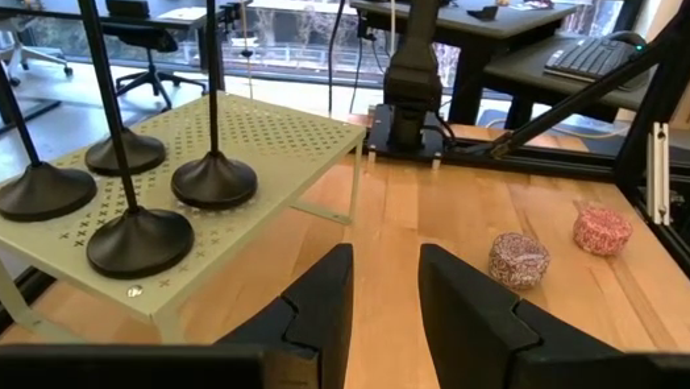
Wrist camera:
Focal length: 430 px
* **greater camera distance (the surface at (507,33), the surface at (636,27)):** the surface at (636,27)
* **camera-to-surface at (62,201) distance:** 0.324 m
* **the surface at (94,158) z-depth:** 0.382 m
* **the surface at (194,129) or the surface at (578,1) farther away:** the surface at (578,1)
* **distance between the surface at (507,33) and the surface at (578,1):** 2.835 m
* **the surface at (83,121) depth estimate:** 2.758 m
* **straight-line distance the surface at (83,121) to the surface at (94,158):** 2.835 m
